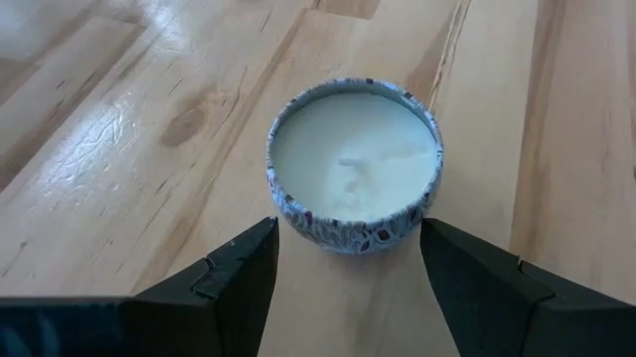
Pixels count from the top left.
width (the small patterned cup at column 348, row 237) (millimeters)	58
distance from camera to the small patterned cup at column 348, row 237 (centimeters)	10.1
